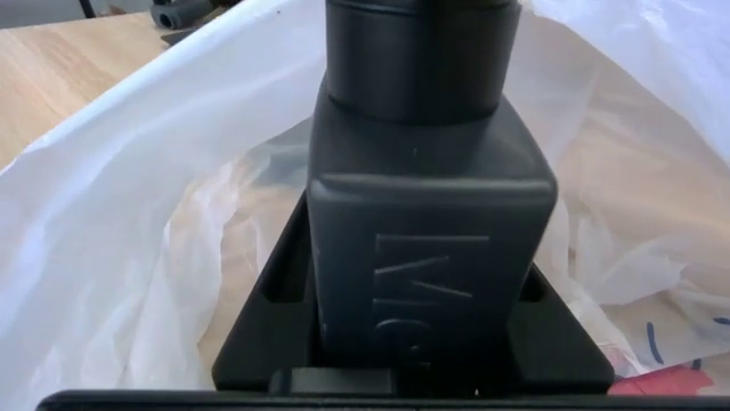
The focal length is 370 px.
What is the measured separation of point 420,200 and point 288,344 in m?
0.041

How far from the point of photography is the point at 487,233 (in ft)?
0.178

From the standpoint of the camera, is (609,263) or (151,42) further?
(151,42)

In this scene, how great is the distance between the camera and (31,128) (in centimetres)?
28.5

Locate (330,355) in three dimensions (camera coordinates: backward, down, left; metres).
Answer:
(-0.074, 0.030, 0.007)

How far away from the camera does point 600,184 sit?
0.183 m

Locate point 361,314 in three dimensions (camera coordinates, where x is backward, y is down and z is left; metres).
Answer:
(-0.065, 0.019, 0.000)

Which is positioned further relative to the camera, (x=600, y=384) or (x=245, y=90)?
(x=245, y=90)

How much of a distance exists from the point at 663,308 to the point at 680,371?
0.025 metres

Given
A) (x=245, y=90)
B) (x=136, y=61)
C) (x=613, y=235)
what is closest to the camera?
(x=245, y=90)

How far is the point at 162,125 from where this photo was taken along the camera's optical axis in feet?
0.344

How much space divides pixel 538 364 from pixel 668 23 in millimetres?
109

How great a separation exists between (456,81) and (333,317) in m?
0.044

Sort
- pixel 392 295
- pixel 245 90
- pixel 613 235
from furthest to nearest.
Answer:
pixel 613 235
pixel 245 90
pixel 392 295

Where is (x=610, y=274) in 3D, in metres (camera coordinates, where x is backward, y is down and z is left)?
(-0.161, 0.030, -0.108)

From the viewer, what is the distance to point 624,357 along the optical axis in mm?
137

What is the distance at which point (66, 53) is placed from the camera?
40.7 centimetres

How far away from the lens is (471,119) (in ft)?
0.201

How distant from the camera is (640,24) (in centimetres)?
11.2

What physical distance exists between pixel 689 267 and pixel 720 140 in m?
0.075

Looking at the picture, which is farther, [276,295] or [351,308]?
[276,295]

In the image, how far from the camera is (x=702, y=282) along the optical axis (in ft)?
0.511

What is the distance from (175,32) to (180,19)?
2.0 centimetres
